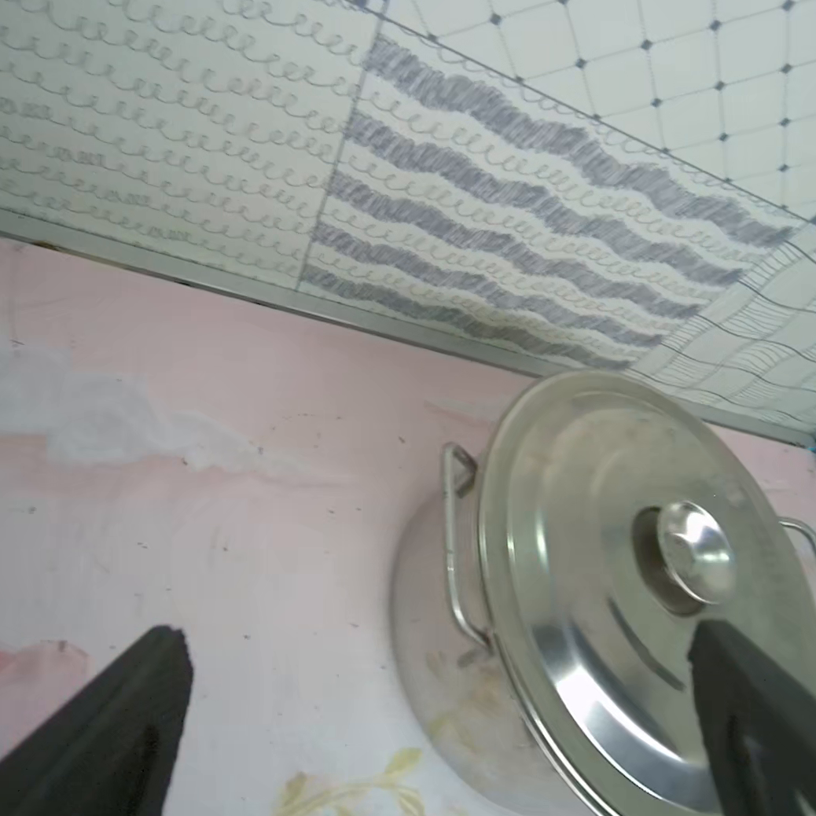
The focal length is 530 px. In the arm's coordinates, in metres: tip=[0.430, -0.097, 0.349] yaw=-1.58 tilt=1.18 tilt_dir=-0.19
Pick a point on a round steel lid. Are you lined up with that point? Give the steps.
Round steel lid: at (634, 538)
Going straight down, the gripper lands at: (236, 766)
Error right in the image ≈ 0.187 m
Error up in the image ≈ 0.097 m
Image right, in the arm's axes = (cos(yaw), sin(yaw)) = (cos(-1.58), sin(-1.58)) = (-0.009, -1.000)
Image up, in the arm's axes = (-sin(yaw), cos(yaw)) = (1.000, -0.009)
Move = error right · image right + error up · image up = 0.187 · (-0.009, -1.000) + 0.097 · (1.000, -0.009) = (0.095, -0.188) m
New position = tip + move = (0.430, -0.097) + (0.095, -0.188) = (0.525, -0.285) m
Distance to move = √(0.095² + (-0.188)²) = 0.211 m
Lined up (within 0.02 m)? 0.211 ≥ 0.02, so no
